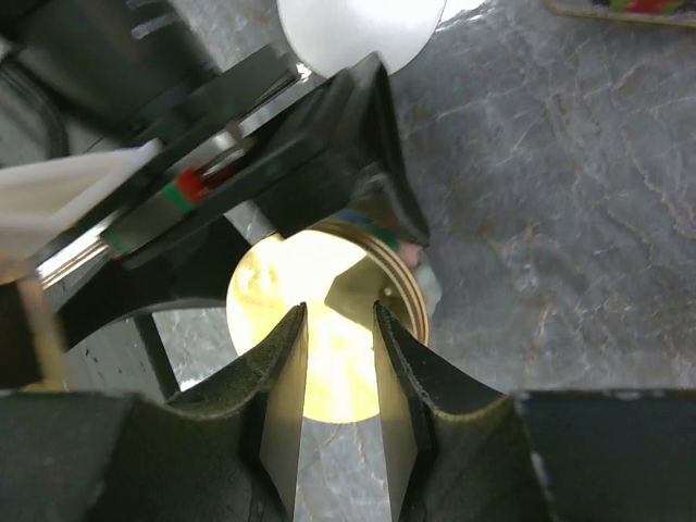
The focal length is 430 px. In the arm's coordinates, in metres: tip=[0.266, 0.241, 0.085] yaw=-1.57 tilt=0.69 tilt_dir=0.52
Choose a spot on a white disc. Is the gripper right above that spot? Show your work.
White disc: at (332, 33)
Where the gripper would land: (349, 312)
Gap right in the image ~ -0.033 m
Gap up in the image ~ 0.109 m
Image right, in the arm's axes = (cos(yaw), sin(yaw)) = (cos(-1.57), sin(-1.57)) = (0.001, -1.000)
Image up, in the arm's axes = (-sin(yaw), cos(yaw)) = (1.000, 0.001)
Move = gap right * image right + gap up * image up = -0.033 * (0.001, -1.000) + 0.109 * (1.000, 0.001) = (0.109, 0.033) m
Target = tip + move = (0.266, 0.241) + (0.109, 0.033) = (0.375, 0.274) m
Length of the move = sqrt(0.109**2 + 0.033**2) = 0.114 m
Lined up (within 0.02 m)? 0.114 >= 0.02, so no
